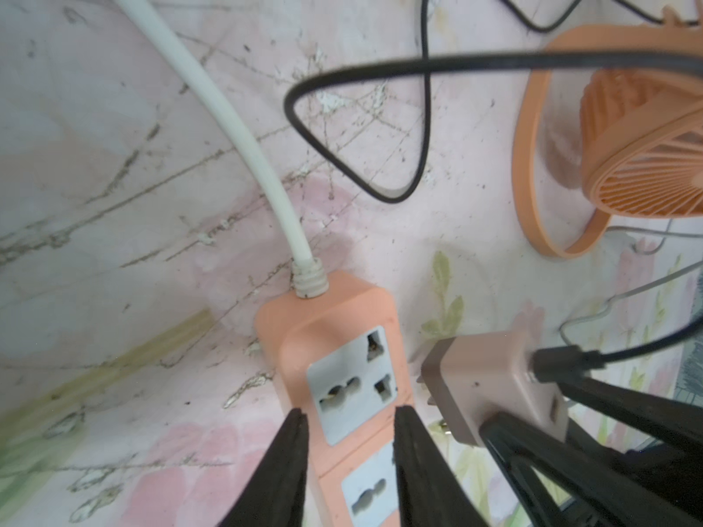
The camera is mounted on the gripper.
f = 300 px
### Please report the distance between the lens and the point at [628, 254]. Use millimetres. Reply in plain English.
Measured from the camera, the point at [628, 254] is 303 mm away.

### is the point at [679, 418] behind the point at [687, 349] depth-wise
Nope

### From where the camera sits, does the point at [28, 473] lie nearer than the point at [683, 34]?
Yep

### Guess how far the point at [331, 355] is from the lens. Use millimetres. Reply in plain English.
The distance between the camera and the point at [331, 355] comes out to 106 mm.

